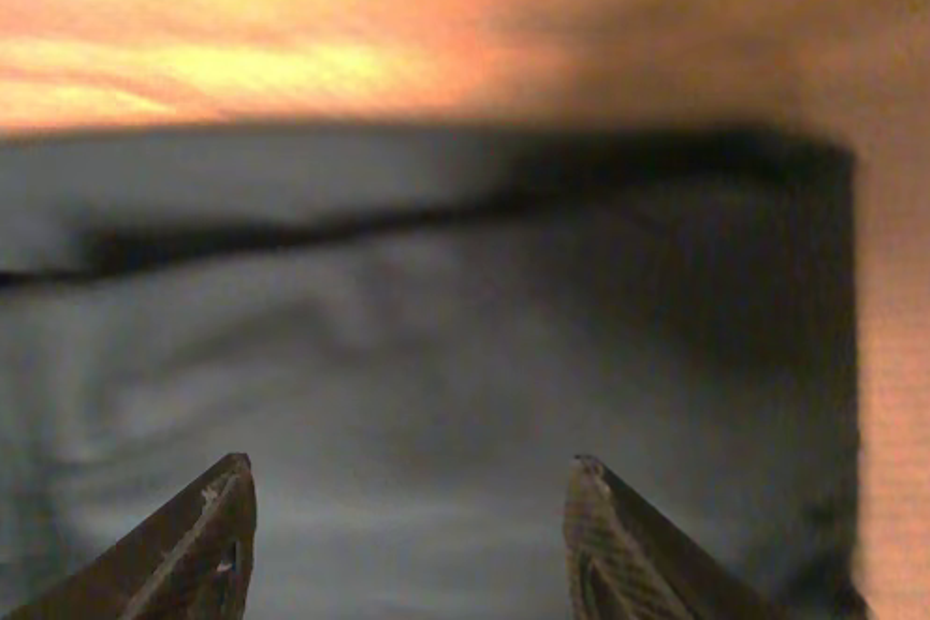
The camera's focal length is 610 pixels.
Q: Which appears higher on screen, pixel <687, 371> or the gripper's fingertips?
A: pixel <687, 371>
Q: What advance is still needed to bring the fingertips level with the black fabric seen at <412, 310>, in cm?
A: 9.7 cm
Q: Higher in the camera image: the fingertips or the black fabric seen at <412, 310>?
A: the black fabric seen at <412, 310>
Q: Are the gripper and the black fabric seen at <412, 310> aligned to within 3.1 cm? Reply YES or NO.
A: YES
